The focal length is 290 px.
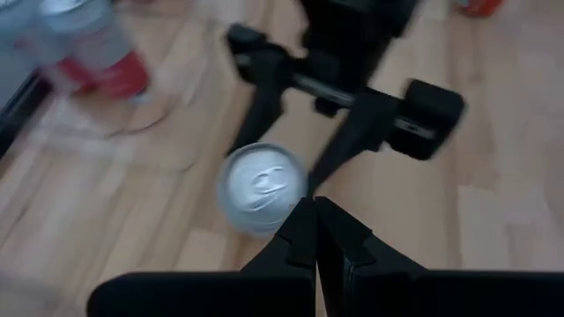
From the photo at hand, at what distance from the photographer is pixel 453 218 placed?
0.976 feet

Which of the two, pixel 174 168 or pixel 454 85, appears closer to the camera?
pixel 174 168

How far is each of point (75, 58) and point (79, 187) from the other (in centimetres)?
15.0

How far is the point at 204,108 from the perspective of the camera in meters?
0.365

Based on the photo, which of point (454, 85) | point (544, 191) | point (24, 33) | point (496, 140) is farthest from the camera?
point (454, 85)

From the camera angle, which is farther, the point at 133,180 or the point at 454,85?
the point at 454,85

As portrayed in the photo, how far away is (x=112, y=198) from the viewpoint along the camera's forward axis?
1.027 feet

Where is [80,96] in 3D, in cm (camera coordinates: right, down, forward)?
(-27.0, -8.6, 37.4)

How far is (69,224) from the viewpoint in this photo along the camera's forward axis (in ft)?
0.986

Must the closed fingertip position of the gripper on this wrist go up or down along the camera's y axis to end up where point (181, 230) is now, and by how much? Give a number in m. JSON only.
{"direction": "down", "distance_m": 0.053}

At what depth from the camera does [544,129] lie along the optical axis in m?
0.344

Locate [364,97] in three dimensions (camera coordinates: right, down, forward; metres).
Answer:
(0.052, -0.041, 0.184)

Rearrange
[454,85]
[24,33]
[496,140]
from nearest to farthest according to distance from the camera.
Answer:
[24,33] < [496,140] < [454,85]

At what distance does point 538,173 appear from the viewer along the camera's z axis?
1.043 feet

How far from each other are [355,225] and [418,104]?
0.127 meters

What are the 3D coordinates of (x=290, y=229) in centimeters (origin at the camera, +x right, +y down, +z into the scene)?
(0.2, 1.8, 7.6)

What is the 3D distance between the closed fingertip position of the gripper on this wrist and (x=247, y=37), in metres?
0.160

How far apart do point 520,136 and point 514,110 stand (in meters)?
0.039

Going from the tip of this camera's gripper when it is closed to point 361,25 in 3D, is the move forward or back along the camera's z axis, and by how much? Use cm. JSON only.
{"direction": "forward", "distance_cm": 6.6}

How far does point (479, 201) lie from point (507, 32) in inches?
11.32

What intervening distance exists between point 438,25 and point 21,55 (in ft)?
1.775

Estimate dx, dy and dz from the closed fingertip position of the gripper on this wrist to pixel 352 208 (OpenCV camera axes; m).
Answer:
(0.063, 0.031, 0.195)

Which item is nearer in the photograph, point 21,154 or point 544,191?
point 544,191

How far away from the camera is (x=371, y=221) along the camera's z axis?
0.298 metres

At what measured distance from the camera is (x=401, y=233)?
0.956 ft

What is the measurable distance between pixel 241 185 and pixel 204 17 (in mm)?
369

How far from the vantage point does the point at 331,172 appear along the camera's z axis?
0.614ft
